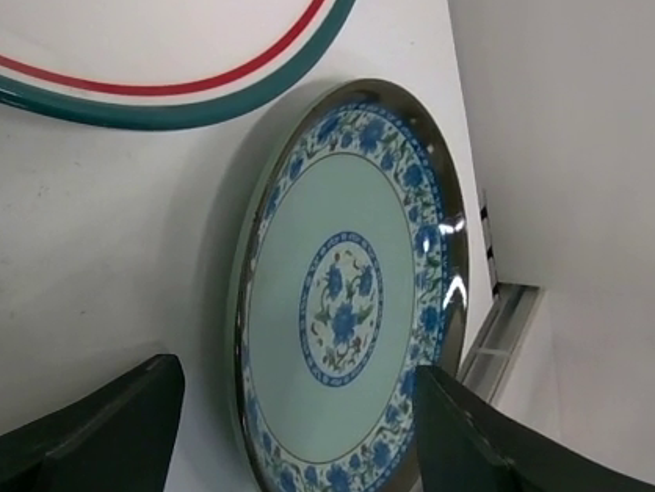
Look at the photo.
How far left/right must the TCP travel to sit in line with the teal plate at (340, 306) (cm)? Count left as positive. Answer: -1.4
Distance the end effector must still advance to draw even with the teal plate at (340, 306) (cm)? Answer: 4.9
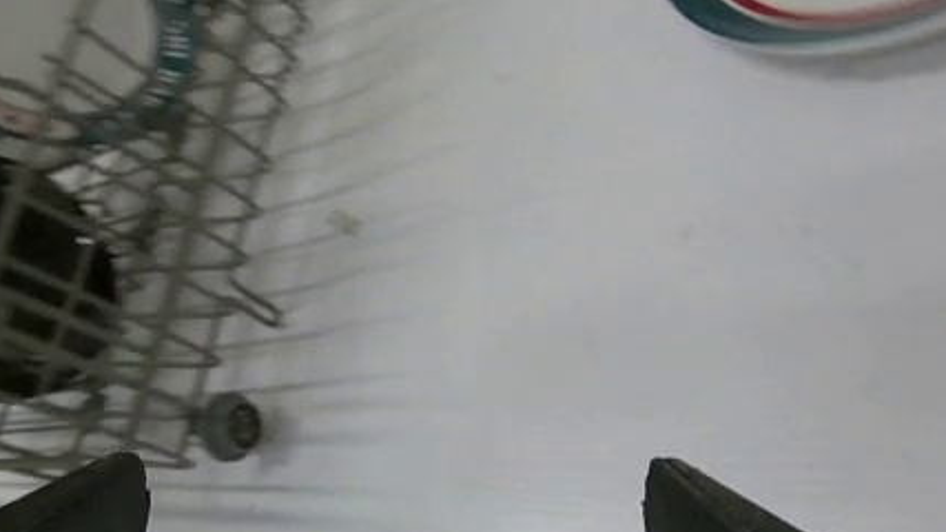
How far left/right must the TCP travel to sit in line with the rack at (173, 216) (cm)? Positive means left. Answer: 15.2
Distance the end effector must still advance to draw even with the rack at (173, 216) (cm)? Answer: 33.5
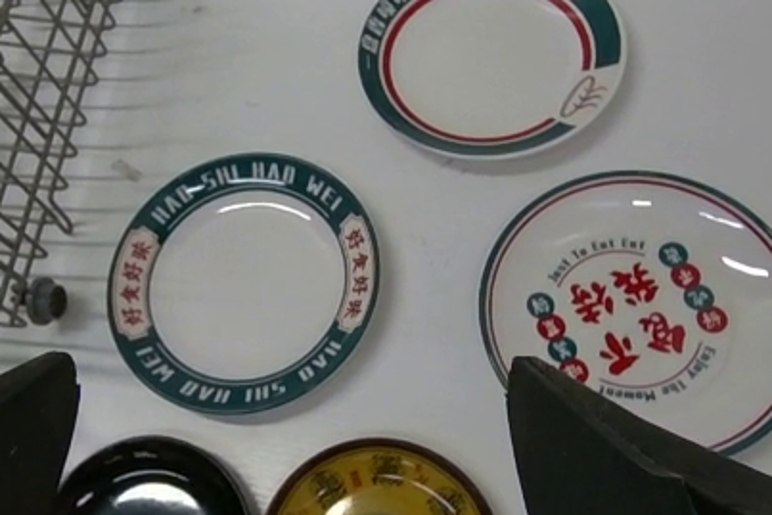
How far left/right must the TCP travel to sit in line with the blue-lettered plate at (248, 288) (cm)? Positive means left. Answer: 4.6
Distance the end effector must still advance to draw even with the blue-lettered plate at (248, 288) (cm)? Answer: 26.1
